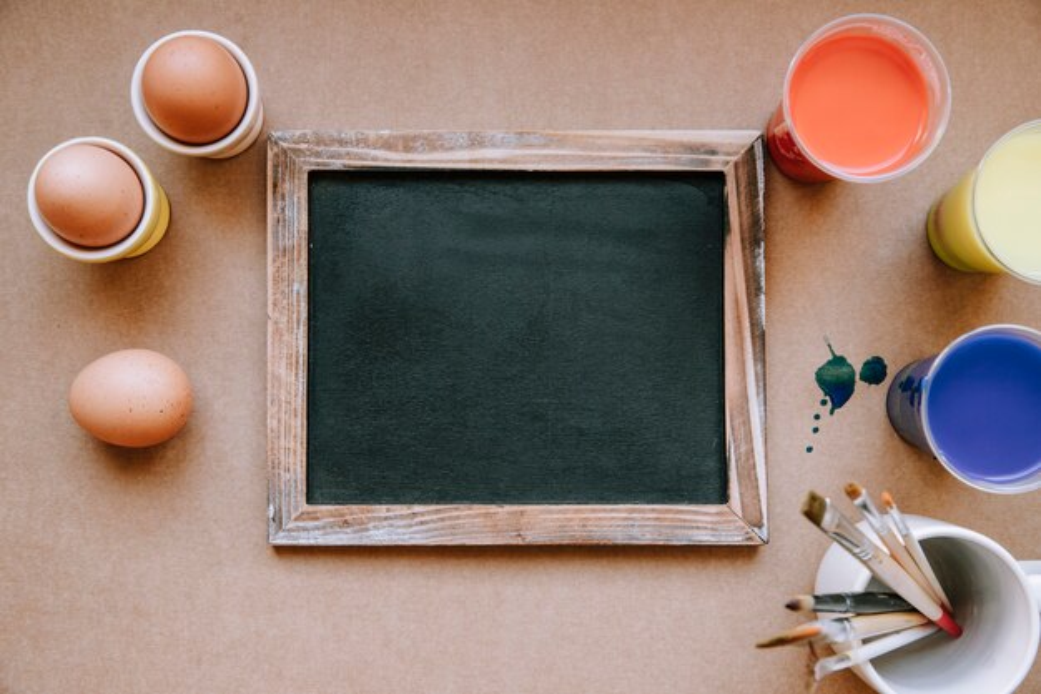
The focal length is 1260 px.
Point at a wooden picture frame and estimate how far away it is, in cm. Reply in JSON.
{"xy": [518, 520], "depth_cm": 59.3}
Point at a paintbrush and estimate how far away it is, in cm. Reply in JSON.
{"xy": [847, 629], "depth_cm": 51.9}
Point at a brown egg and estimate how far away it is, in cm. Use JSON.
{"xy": [132, 398], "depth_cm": 56.4}
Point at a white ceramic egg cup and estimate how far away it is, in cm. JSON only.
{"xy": [135, 237], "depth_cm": 57.0}
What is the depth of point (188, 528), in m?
0.604
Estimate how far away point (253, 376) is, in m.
0.604
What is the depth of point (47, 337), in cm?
60.6
